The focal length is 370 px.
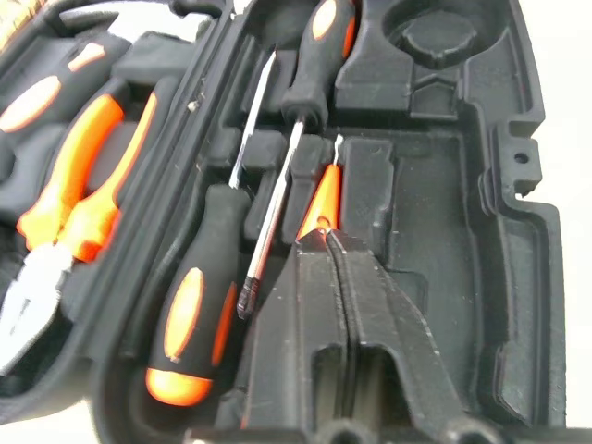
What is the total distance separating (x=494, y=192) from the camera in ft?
0.43

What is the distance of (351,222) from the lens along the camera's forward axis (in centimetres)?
13.4

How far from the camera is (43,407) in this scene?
120mm

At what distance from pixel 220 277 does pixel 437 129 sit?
0.372 ft

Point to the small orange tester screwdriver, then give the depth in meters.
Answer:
(319, 199), 0.142 meters

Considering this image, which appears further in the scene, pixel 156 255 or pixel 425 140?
pixel 425 140

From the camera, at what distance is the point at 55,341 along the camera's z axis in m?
0.13

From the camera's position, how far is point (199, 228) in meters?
0.14

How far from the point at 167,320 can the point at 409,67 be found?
0.479ft

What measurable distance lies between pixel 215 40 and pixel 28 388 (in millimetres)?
174

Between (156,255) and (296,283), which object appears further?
(156,255)

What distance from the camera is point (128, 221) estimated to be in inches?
5.55

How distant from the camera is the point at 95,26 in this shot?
0.756ft

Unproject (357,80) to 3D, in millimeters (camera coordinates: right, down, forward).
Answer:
(28, -65, 166)

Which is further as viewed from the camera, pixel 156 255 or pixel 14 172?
pixel 14 172

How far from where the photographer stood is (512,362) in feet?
0.34

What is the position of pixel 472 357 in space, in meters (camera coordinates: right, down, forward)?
(0.058, 0.045, 0.121)

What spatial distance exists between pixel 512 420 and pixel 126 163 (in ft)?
0.54
